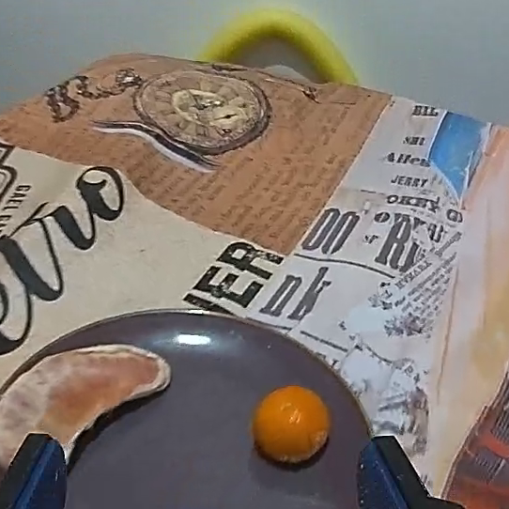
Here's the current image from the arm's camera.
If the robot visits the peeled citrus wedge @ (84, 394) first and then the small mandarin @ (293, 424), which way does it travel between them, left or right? Right.
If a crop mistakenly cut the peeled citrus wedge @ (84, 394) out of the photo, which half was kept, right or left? Right.
